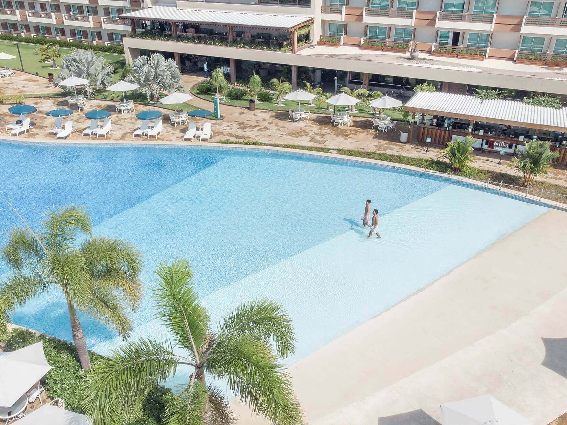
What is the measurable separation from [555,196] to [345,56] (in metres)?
18.3

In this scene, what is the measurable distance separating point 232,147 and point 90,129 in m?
8.52

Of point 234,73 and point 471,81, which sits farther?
point 234,73

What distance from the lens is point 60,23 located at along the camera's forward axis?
165 ft

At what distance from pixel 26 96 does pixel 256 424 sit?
32.0m

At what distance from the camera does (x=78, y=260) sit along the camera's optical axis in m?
10.8

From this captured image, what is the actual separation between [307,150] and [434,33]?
17.3 metres

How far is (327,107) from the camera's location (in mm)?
33508

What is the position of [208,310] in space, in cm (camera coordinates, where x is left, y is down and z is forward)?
(238, 308, 1542)

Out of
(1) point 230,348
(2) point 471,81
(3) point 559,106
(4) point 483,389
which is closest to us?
(1) point 230,348

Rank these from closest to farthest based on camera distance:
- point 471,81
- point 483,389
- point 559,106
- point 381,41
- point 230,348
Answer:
point 230,348 → point 483,389 → point 559,106 → point 471,81 → point 381,41

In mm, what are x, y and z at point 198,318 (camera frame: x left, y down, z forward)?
(1664, 2075, 9550)

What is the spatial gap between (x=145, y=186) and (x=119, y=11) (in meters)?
32.2

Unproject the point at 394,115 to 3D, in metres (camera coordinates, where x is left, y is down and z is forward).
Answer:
(-7.24, -6.35, 32.00)

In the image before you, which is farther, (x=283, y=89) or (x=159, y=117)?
(x=283, y=89)

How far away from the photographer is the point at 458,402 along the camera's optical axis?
1019 centimetres

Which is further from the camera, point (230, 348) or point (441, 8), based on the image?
point (441, 8)

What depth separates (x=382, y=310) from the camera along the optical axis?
15368mm

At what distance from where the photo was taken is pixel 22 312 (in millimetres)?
15314

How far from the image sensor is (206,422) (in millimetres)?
9238

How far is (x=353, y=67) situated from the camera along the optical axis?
109 ft

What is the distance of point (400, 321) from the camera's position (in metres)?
14.5

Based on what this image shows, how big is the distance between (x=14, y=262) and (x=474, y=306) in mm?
12817
